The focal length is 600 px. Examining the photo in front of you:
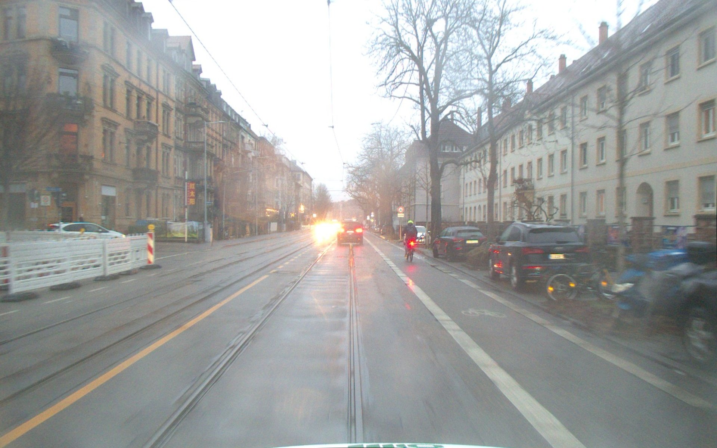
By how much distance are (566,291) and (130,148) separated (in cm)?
4128

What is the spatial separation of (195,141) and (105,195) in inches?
988

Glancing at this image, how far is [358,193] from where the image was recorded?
56134 millimetres

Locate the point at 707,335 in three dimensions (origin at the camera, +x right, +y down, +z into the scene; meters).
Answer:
(4.07, 1.30, 7.16)

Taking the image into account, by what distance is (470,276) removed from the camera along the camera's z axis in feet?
63.8

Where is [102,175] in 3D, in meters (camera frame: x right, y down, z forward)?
(-17.57, -2.87, 40.41)

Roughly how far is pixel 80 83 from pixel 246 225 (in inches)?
1001

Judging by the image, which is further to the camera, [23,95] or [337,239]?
[337,239]

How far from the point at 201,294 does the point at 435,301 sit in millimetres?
5030

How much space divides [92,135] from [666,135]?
112 feet

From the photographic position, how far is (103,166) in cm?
4100

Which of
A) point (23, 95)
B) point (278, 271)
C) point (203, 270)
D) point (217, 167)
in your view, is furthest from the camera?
point (217, 167)

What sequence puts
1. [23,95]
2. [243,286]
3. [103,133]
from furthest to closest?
[103,133]
[23,95]
[243,286]

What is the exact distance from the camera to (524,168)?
171 feet

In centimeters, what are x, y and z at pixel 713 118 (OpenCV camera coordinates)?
(1471, -411, 2544)

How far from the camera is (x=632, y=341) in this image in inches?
358

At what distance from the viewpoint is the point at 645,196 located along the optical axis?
3159 centimetres

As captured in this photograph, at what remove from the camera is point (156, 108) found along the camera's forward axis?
52.6 metres

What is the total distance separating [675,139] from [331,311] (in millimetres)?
24000

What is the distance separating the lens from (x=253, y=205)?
70.3 metres

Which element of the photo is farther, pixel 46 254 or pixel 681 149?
pixel 681 149

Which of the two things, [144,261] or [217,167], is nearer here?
[144,261]

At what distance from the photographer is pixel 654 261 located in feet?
34.9
